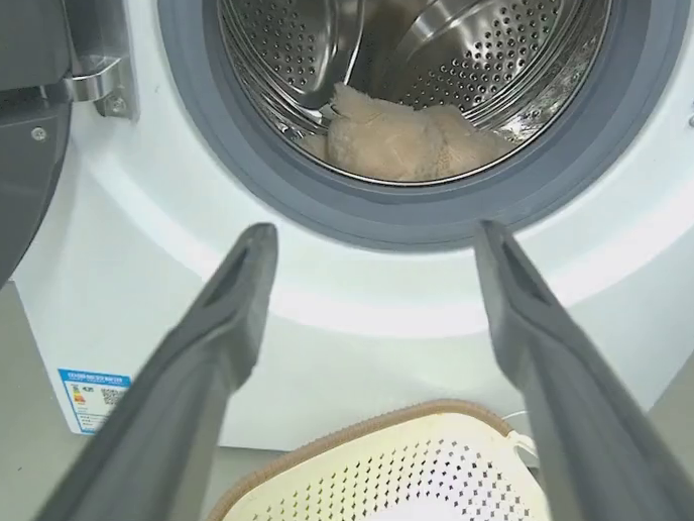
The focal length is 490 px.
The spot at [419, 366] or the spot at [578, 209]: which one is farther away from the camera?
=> The spot at [419, 366], I'd say.
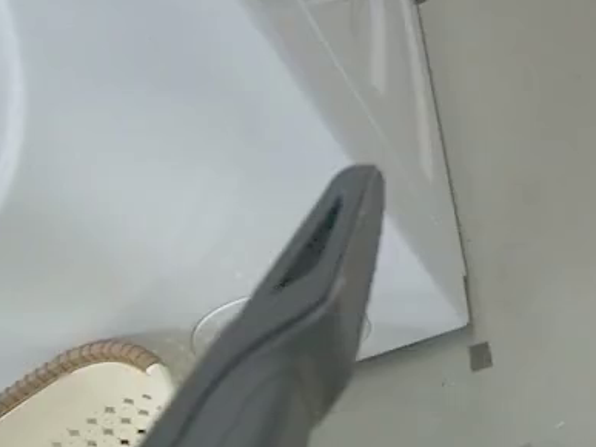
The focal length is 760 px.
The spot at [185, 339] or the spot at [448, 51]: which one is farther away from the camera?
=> The spot at [448, 51], I'd say.
